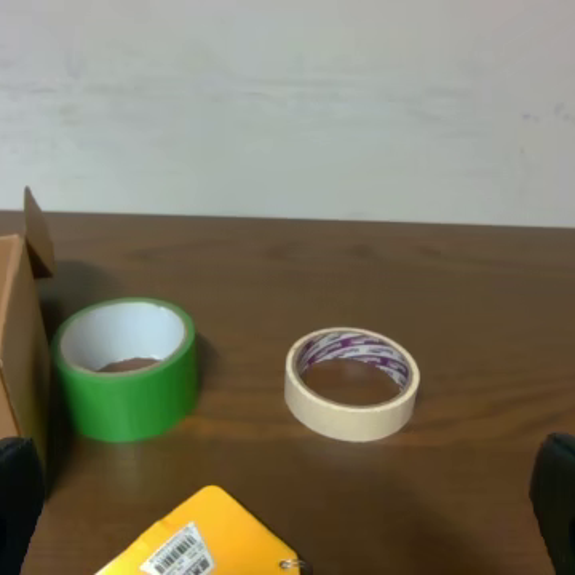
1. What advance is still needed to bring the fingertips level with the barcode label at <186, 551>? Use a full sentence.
The approach depth from the fingertips to the barcode label at <186, 551> is about 9.5 cm.
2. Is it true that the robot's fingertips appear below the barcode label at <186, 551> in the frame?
No.
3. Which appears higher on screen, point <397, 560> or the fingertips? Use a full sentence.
In the frame, the fingertips appear higher than point <397, 560>.
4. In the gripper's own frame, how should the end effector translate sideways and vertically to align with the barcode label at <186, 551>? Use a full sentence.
The in-plane displacement from the gripper axis to the barcode label at <186, 551> amounts to 4.6 cm left and 14.1 cm down.
